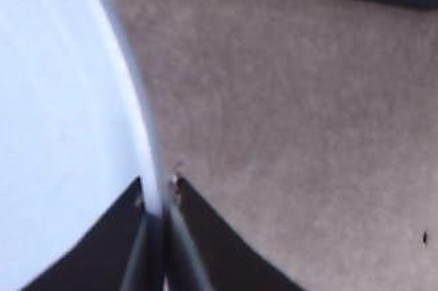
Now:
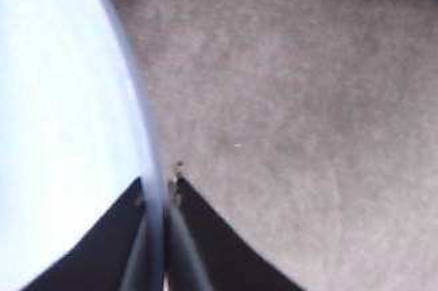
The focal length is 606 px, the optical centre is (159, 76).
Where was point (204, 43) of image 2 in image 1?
[137, 14]
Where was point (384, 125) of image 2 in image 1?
[253, 64]
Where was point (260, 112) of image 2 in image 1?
[173, 58]
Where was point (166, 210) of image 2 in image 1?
on the gripper
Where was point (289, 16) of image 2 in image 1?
out of view
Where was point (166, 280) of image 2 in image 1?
on the gripper
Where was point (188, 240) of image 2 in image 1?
on the gripper
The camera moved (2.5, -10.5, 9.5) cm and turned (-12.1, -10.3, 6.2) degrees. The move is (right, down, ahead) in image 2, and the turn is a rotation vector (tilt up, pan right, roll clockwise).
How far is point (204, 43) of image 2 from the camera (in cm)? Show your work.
In image 1: (137, 14)
Lens distortion: small
With the camera's turn undone = (137, 14) rotated by (12.1, 10.3, -6.2) degrees = (234, -125)
Parallax in y = -125 - 43 = -168 px
Pixels from centre = -125 - 76 = -201 px
Depth = (focal length * move down - pixels from centre * move ahead) / parallax = (606 * (-10.5) - (-201) * 9.5) / (-168) = (-6363 - (-1909.5)) / (-168) = -4453.5 / (-168) = 26.5 cm
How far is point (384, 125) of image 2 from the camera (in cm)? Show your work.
In image 1: (253, 64)
Lens distortion: small
With the camera's turn undone = (253, 64) rotated by (12.1, 10.3, -6.2) degrees = (365, -88)
Parallax in y = -88 - 125 = -213 px
Pixels from centre = -88 - 76 = -164 px
Depth = (focal length * move down - pixels from centre * move ahead) / parallax = (606 * (-10.5) - (-164) * 9.5) / (-213) = (-6363 - (-1558)) / (-213) = -4805 / (-213) = 22.6 cm
